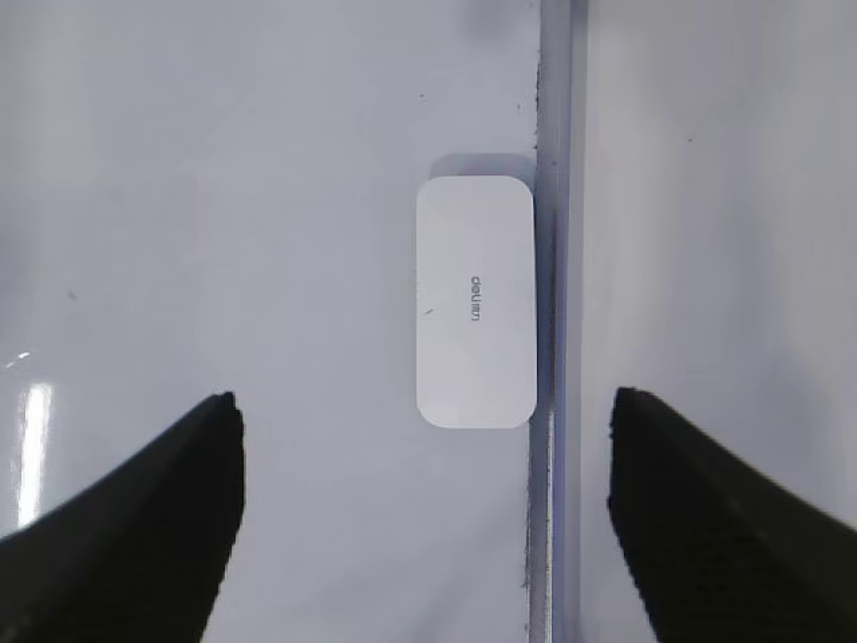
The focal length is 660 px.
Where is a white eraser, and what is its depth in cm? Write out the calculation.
Pixel: (474, 220)
Edge pixels: (476, 177), (476, 427)
Size in pixels = 427 − 177 = 250 px
Physical size ≈ 14.2 cm
Depth = focal length × physical size ÷ size in pixels = 660 × 14.2 ÷ 250 = 37.5 cm
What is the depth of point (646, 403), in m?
0.107
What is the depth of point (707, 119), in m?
0.386
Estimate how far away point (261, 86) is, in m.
0.391
